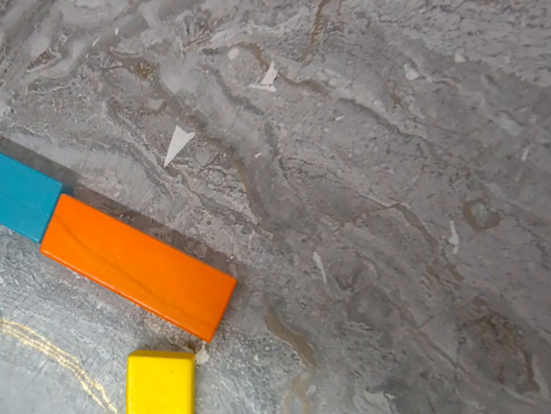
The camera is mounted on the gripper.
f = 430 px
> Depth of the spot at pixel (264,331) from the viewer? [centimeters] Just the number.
19.7
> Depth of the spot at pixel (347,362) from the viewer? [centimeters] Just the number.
19.8
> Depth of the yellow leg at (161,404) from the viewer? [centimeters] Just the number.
17.5
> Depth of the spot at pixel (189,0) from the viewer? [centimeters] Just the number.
21.2
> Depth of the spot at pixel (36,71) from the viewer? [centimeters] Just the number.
20.3
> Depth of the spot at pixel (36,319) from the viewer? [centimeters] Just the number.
18.9
